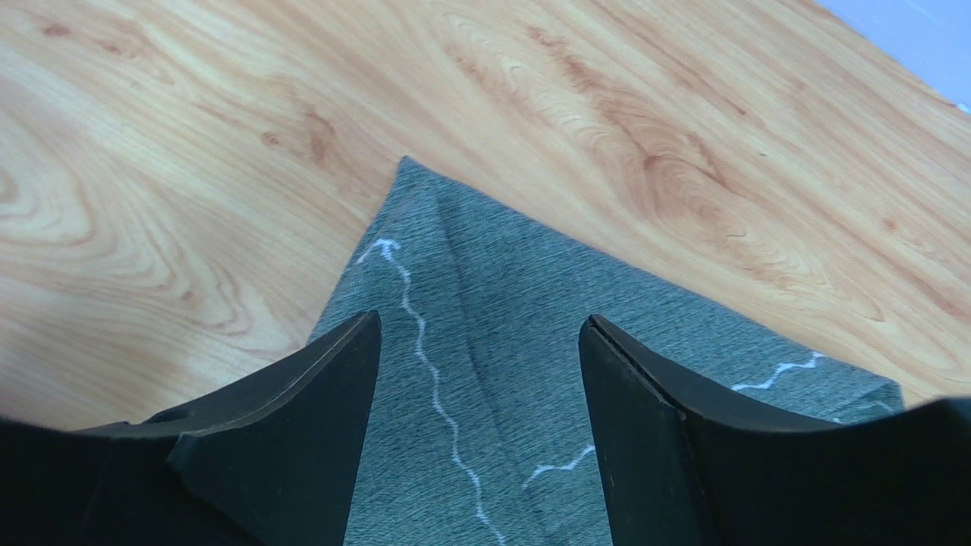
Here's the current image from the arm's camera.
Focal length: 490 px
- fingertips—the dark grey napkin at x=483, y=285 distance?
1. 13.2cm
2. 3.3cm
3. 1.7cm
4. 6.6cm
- 4.
